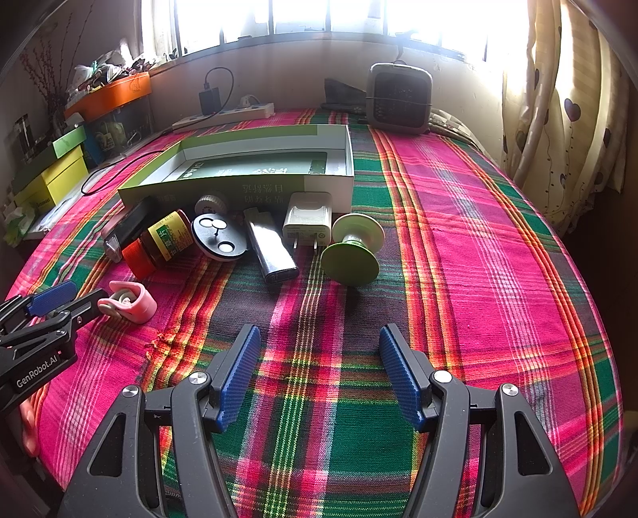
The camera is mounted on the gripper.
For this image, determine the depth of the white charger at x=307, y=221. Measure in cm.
approx. 16.2 cm
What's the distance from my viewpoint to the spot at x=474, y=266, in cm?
approx. 15.7 cm
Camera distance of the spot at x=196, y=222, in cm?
approx. 15.6 cm
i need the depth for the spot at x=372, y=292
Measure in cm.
approx. 14.4 cm
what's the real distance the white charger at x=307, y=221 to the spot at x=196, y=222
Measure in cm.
approx. 7.8 cm
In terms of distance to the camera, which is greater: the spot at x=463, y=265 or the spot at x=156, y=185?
the spot at x=156, y=185
